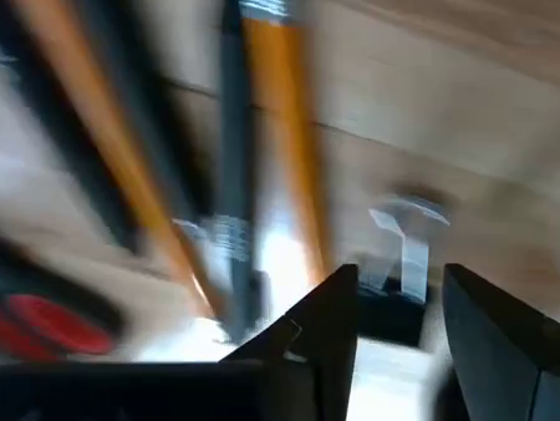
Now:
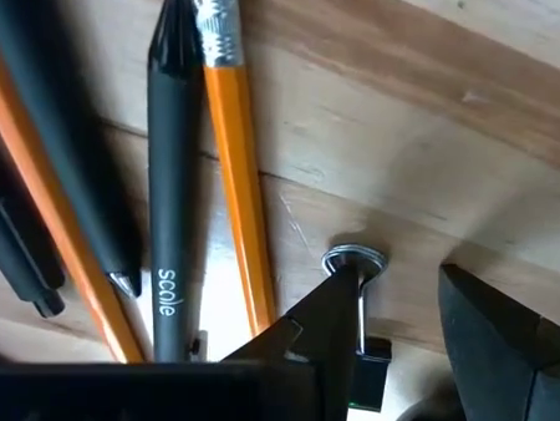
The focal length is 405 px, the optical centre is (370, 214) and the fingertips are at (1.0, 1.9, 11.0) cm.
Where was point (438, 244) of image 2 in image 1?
[482, 187]
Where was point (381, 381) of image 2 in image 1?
[418, 325]
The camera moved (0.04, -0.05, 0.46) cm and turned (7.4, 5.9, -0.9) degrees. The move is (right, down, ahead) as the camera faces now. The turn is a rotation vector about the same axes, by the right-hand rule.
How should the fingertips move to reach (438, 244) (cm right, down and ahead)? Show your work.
In image 1: (482, 187)
Lens distortion: small
With the camera's turn undone = (482, 187) rotated by (-7.4, -5.9, 0.9) degrees = (438, 241)
Disparity in y = 241 - 244 = -3 px, too small to triangulate
Estimated depth ~ 9.8 cm
Right of the camera = (x - centre x) * depth / focal length = (438 - 370) * 9.8 / 405 = 1.6 cm
Down from the camera = (y - centre y) * depth / focal length = (244 - 214) * 9.8 / 405 = 0.7 cm
From the fingertips = (right, down, depth) - fingertips = (1.6, 0.7, 9.8) - (1.0, 1.9, 11.0) = (0.6, -1.2, -1.2) cm
If I closed now, would that point be between the fingertips? maybe
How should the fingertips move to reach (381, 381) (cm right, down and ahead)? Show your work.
In image 1: (418, 325)
Lens distortion: small
With the camera's turn undone = (418, 325) rotated by (-7.4, -5.9, 0.9) degrees = (375, 383)
Disparity in x = 375 - 381 = -6 px, too small to triangulate
Estimated depth ~ 12.3 cm
Right of the camera = (x - centre x) * depth / focal length = (381 - 370) * 12.3 / 405 = 0.3 cm
Down from the camera = (y - centre y) * depth / focal length = (381 - 214) * 12.3 / 405 = 5.1 cm
From the fingertips = (right, down, depth) - fingertips = (0.3, 5.1, 12.3) - (1.0, 1.9, 11.0) = (-0.7, 3.2, 1.3) cm
If I closed now, would that point be between the fingertips? no
